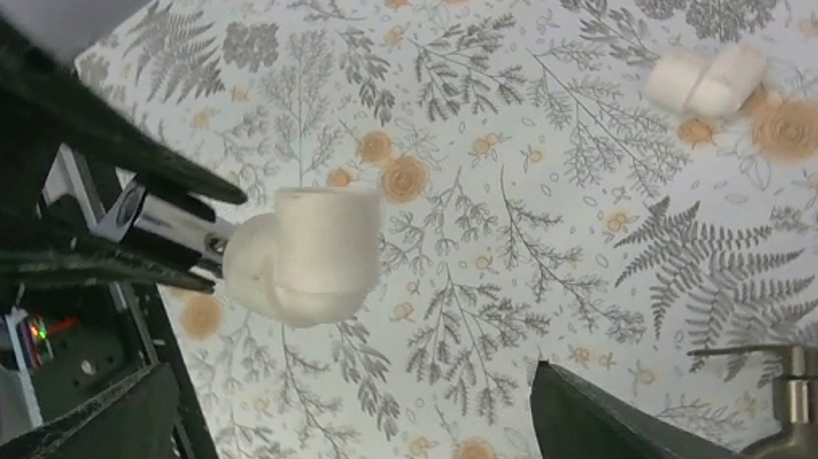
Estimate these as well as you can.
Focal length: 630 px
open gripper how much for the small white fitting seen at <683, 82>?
around 3.8 cm
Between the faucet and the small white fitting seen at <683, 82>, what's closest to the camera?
the faucet
